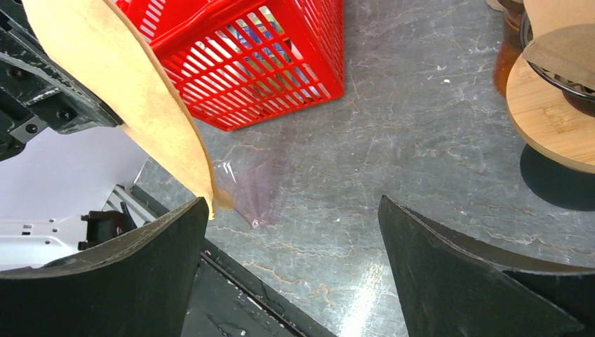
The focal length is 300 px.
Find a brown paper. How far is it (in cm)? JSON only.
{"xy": [560, 50], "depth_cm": 13.9}
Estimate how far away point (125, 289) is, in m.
0.08
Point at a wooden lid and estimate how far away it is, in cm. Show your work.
Position in the image: (554, 128)
Edges: (531, 145), (567, 102)
Apparent size = √((567 − 531)² + (145 − 102)²) = 56 px
True size ≈ 3.4 cm
Depth = focal length × true size / apparent size = 300 × 3.4 / 56 = 18.2 cm
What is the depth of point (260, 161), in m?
0.52
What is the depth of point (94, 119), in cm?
16.0
